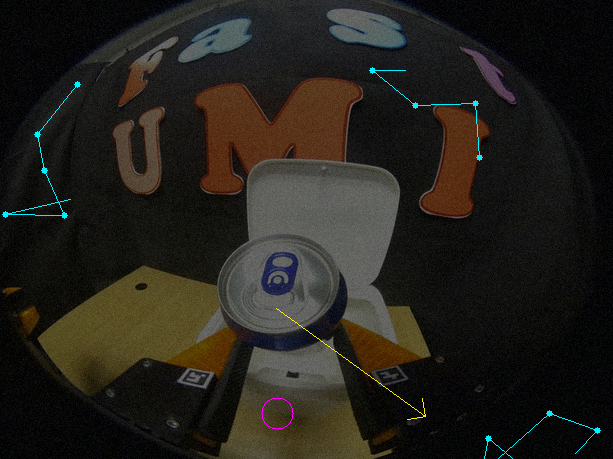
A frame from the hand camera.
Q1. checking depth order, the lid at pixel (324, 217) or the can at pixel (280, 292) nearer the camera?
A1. The can

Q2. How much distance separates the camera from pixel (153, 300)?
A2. 46.8 cm

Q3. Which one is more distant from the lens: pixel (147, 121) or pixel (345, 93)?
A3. Pixel (147, 121)

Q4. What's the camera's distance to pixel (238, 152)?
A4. 36.6 cm

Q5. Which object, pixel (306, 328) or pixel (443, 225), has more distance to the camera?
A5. Pixel (443, 225)

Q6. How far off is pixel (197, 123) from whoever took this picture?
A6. 34.1 cm

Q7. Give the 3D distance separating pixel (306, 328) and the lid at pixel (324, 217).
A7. 17.4 cm

